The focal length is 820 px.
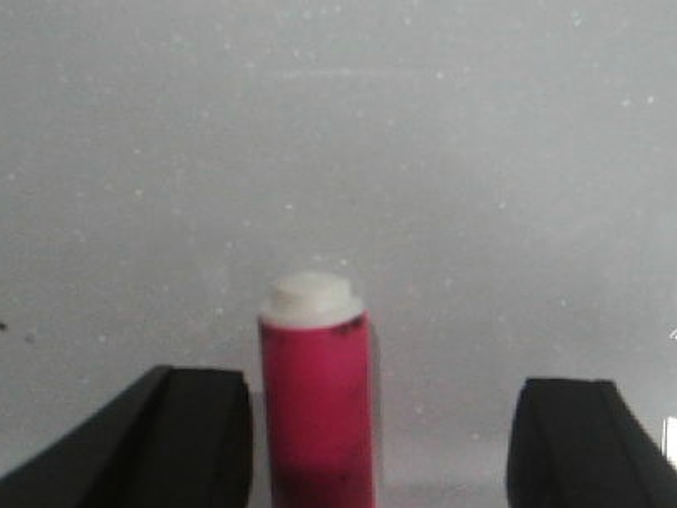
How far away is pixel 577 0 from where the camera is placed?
0.390 ft

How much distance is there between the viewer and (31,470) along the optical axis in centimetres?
8.7

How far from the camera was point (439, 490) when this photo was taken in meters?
0.132

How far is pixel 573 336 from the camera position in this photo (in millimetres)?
126

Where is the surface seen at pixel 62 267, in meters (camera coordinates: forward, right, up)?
(0.130, -0.042, -0.002)

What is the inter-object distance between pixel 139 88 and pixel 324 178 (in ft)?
0.100

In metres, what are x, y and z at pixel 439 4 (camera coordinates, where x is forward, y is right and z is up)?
(0.120, 0.015, 0.037)

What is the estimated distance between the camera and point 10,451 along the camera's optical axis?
0.135 metres

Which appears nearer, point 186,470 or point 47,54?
point 186,470

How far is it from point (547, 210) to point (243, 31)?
0.053 m

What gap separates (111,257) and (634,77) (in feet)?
0.275

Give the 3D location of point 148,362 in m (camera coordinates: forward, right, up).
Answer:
(0.132, -0.030, -0.017)

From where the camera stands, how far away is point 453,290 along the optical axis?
127mm

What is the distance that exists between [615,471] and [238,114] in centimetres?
7.3

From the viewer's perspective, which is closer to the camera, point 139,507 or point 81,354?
point 139,507

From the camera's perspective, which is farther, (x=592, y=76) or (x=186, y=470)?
(x=592, y=76)

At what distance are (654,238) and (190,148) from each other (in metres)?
0.072

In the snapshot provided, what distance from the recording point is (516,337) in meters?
0.127

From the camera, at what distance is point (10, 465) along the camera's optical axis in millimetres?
135

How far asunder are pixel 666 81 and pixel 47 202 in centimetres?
9.5

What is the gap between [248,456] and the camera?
0.381 ft
